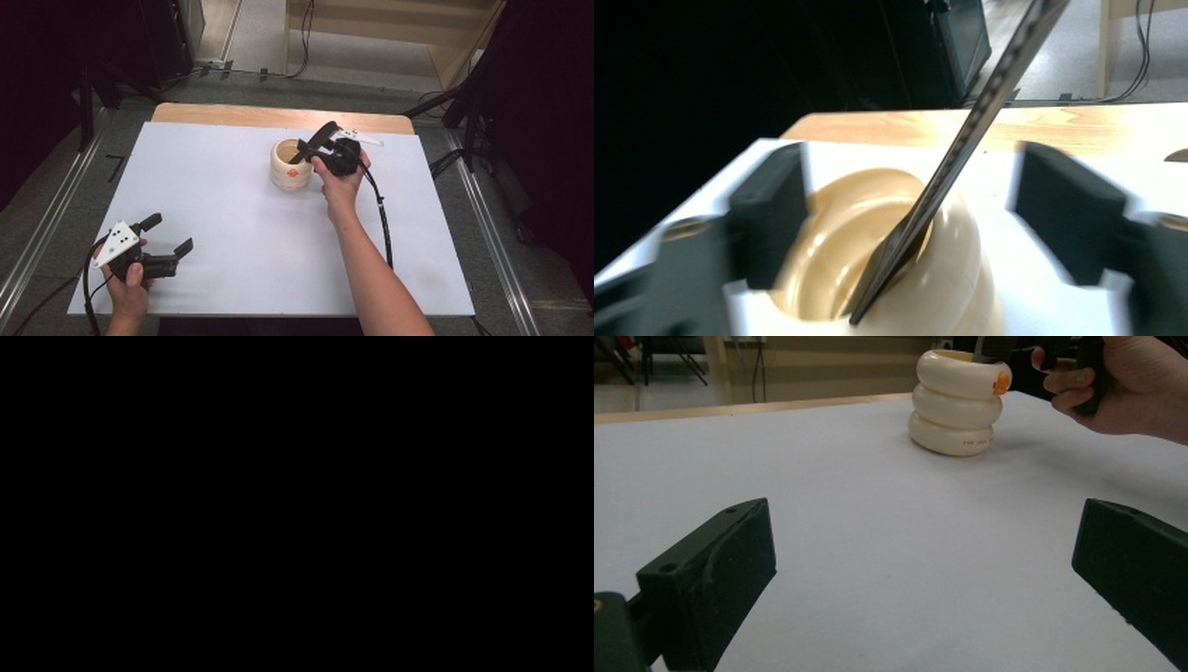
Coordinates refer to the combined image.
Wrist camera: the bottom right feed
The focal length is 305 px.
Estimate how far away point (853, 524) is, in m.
0.226
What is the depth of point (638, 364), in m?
2.860
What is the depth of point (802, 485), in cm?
26.2
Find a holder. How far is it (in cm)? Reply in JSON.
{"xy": [957, 402], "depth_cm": 31.2}
